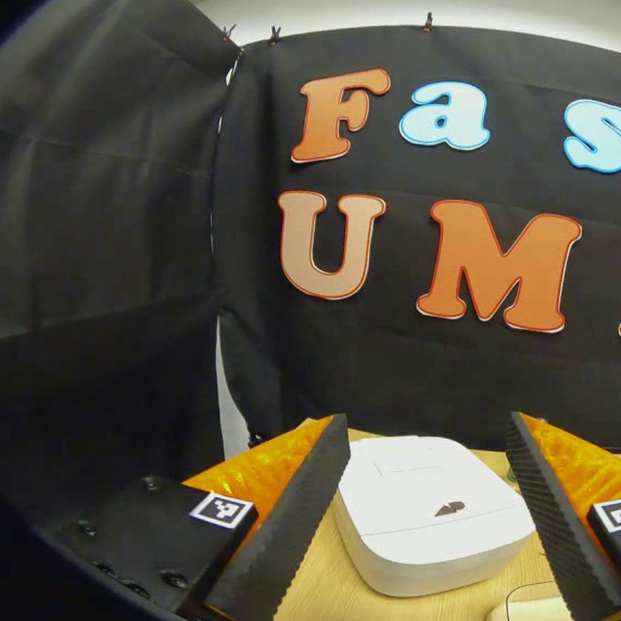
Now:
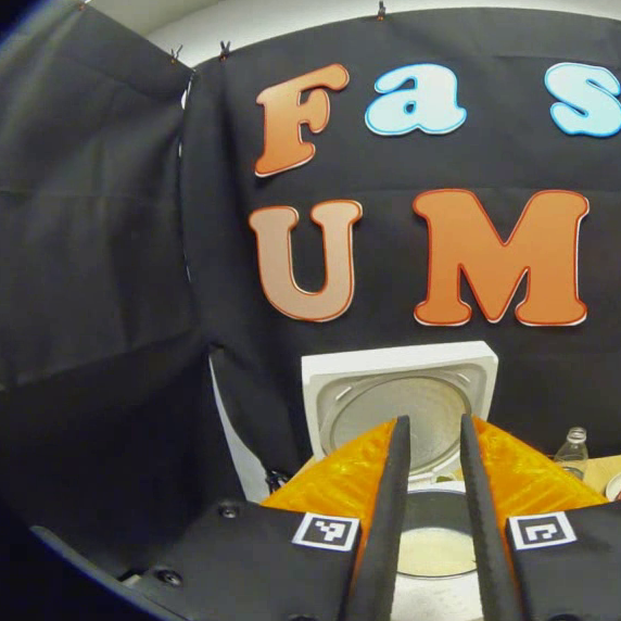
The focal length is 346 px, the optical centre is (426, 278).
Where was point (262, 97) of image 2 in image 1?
[306, 88]
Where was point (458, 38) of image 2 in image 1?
[494, 62]
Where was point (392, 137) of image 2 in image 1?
[421, 146]
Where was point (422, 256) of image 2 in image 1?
[431, 255]
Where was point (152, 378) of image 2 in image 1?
[164, 334]
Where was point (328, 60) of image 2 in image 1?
[373, 63]
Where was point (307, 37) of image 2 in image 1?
[355, 36]
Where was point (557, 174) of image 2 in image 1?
[559, 200]
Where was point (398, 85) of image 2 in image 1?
[434, 99]
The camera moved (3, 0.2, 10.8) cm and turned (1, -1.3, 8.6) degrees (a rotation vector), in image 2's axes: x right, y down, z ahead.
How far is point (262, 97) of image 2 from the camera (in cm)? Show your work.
Match in image 1: (306, 88)
Lens distortion: too large to triangulate
Estimated depth ≈ 78.4 cm
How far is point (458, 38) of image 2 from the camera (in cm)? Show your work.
Match in image 1: (494, 62)
Lens distortion: too large to triangulate
Estimated depth ≈ 69.3 cm
